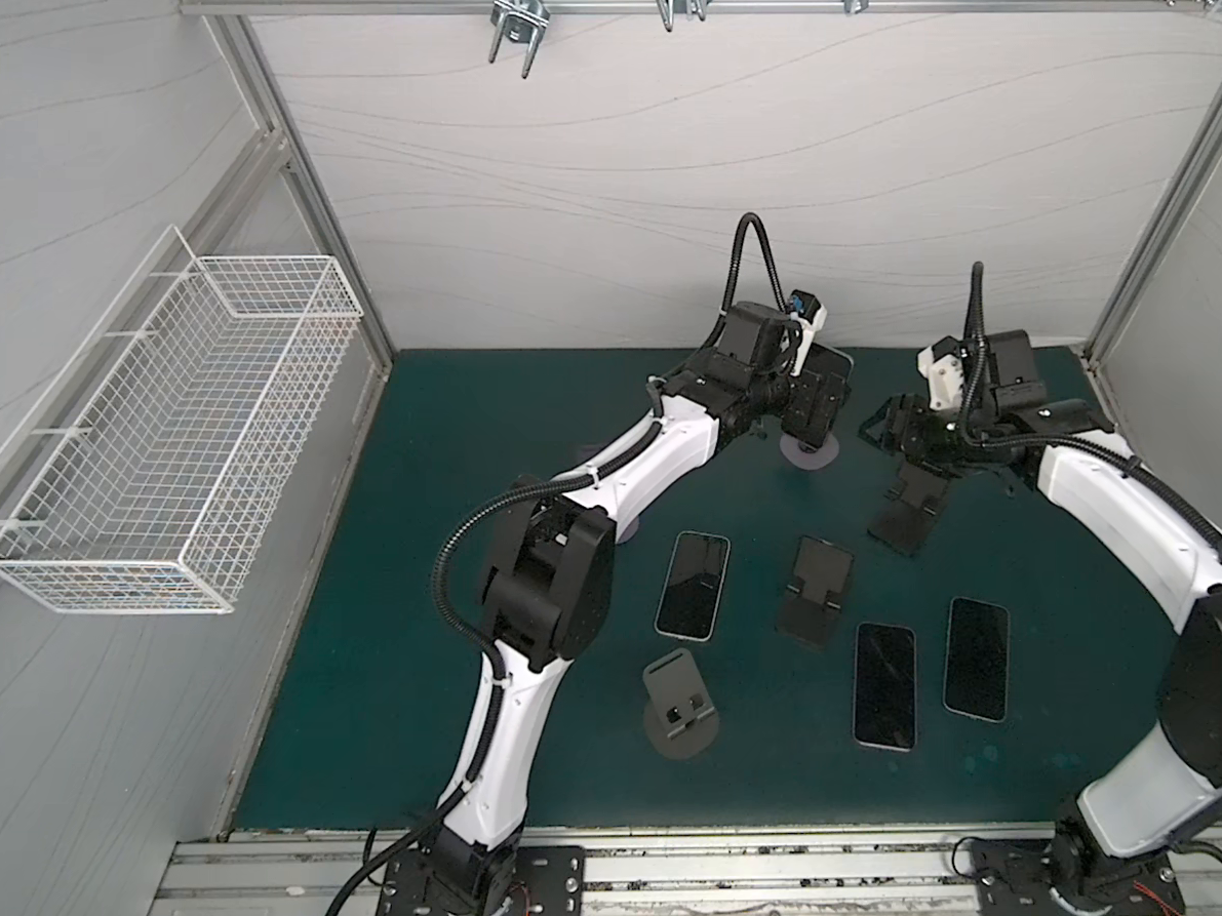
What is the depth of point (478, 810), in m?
0.630
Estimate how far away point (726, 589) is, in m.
0.967
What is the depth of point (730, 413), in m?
0.725
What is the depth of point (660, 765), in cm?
83.0
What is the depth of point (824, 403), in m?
0.878
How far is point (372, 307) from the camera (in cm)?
117.7
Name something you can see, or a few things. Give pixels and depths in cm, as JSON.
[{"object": "white centre phone", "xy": [672, 614], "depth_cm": 93.4}, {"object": "dark angular stand", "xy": [905, 522], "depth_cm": 102.0}, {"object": "dark centre stand", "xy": [814, 597], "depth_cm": 91.5}]
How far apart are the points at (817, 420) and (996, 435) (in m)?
0.256
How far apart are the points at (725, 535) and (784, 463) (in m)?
0.159
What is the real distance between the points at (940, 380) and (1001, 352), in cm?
13.8
